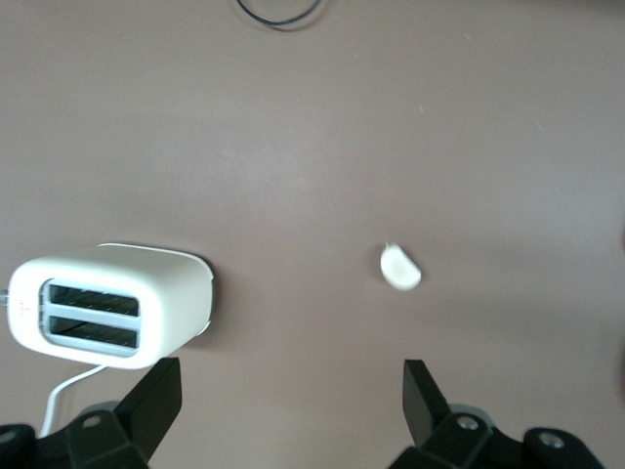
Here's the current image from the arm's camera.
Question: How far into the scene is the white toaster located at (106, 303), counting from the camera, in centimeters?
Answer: 49.8

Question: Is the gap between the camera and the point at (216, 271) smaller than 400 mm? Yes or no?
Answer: no

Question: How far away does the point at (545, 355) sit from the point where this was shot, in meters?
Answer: 0.548

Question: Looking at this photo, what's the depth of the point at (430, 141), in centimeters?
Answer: 54.5

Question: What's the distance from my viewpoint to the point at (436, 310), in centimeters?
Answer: 56.7

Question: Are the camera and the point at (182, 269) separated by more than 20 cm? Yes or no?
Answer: yes

